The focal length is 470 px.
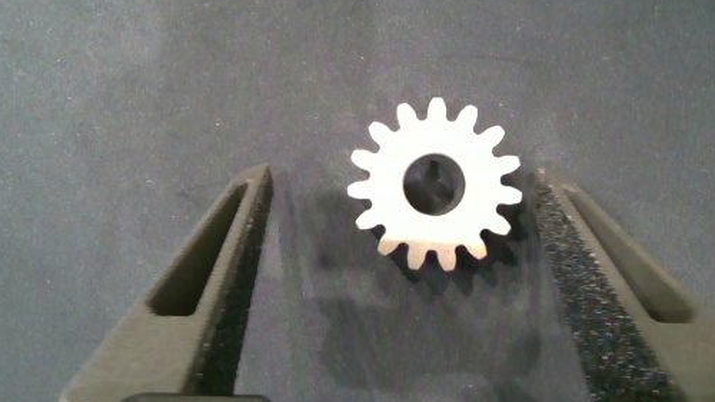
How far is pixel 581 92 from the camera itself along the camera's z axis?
13.4cm

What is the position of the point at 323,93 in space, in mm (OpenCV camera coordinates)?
(-10, -32, 138)

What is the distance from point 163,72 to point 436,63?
0.271ft

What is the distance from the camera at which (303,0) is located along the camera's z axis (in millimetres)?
138

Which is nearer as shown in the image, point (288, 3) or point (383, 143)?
point (383, 143)

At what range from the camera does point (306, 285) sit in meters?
0.141

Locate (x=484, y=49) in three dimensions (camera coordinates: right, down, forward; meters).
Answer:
(0.037, -0.045, 0.135)

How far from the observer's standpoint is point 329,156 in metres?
0.139

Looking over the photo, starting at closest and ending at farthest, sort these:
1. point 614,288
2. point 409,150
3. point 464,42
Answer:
point 614,288
point 409,150
point 464,42

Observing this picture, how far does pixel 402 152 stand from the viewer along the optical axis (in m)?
0.115

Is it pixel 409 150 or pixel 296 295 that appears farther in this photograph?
pixel 296 295

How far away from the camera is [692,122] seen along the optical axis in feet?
0.435

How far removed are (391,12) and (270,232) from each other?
7.5cm

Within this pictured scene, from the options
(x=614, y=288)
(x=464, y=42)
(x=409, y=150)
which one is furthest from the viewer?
(x=464, y=42)

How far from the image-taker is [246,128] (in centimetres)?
14.0

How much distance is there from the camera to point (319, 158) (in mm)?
139

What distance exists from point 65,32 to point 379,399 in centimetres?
14.8

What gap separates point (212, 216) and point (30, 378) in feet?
0.330

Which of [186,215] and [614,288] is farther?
[186,215]

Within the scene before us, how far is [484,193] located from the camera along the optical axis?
0.371 ft

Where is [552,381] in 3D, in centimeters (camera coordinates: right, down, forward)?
(5.8, 5.4, 13.7)

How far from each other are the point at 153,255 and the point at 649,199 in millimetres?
149

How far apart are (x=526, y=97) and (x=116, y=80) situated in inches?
4.88
